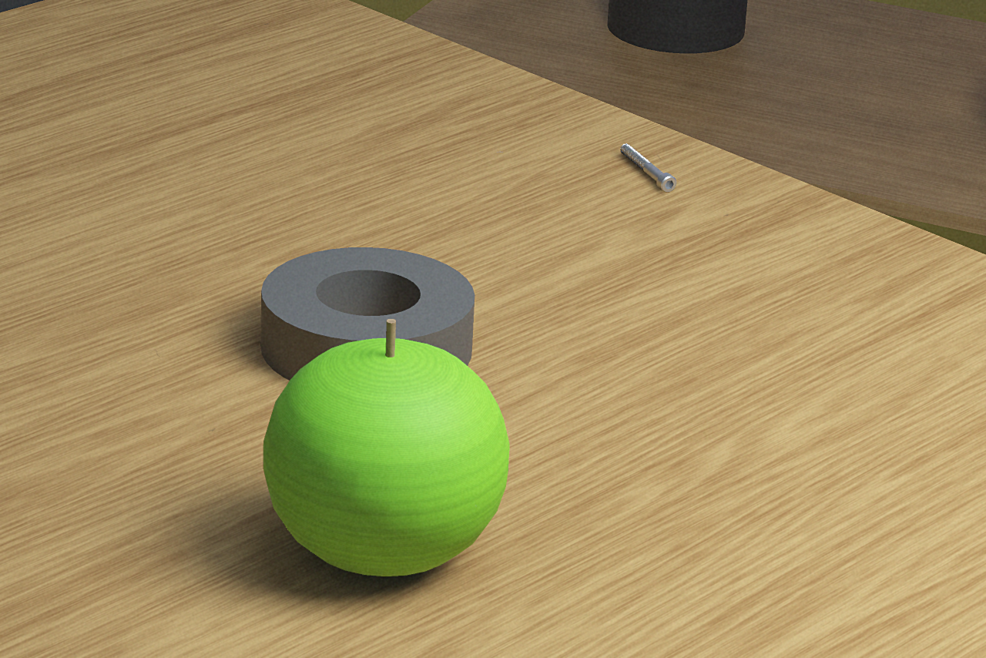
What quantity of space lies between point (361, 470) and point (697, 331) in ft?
0.67

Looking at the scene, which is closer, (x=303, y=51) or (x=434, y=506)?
(x=434, y=506)

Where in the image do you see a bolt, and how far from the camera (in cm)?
(648, 168), 105.2 cm

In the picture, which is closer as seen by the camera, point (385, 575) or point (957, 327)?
point (385, 575)

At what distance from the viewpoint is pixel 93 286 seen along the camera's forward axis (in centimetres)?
95.8

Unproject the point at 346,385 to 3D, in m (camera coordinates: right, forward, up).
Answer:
(-0.038, 0.783, -0.015)

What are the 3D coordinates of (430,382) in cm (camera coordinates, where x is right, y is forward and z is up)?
(-1.6, 78.5, -1.4)

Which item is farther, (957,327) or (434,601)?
(957,327)

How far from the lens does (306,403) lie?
0.79 meters

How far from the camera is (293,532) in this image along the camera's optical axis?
2.614 ft

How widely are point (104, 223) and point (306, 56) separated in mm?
168

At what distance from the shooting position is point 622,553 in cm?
82.5

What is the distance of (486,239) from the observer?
3.293 feet

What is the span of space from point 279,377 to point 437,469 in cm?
14.3

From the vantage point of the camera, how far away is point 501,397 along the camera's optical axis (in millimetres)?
903

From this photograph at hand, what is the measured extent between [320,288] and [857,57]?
997mm

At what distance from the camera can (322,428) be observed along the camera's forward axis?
0.78 metres

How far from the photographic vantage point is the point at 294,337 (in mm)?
899
